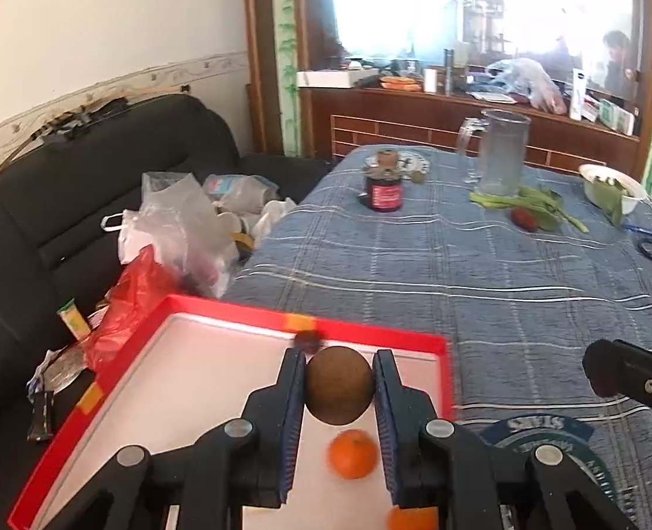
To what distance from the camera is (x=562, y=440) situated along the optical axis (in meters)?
0.21

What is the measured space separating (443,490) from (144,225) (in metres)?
0.79

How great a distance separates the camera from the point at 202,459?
6.7 cm

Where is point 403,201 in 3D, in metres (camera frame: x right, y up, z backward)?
(0.122, 0.100, -0.560)

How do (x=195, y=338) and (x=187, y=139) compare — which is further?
(x=187, y=139)

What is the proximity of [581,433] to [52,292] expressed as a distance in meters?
1.06

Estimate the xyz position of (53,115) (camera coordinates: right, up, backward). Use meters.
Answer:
(-0.901, 0.488, -0.871)

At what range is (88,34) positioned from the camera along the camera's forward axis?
33.96 inches

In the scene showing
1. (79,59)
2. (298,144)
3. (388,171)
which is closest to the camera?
(388,171)

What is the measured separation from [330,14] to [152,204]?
110.3 centimetres

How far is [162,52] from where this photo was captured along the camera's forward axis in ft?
3.83

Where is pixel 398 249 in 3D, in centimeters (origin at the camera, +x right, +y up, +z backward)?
(8.9, 1.9, -44.5)

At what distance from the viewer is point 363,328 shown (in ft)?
0.98

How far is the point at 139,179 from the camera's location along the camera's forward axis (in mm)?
1001

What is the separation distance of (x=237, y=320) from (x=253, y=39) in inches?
54.06

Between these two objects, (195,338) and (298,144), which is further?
(298,144)

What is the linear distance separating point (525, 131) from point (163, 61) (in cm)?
134.1

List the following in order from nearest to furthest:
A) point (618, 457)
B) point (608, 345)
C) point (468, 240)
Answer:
1. point (608, 345)
2. point (618, 457)
3. point (468, 240)

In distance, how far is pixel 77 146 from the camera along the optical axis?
83.9 cm

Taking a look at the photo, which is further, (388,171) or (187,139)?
(187,139)

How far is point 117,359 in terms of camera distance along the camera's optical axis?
0.26 m

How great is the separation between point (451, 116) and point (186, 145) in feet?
2.92

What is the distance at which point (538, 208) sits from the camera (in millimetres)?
490
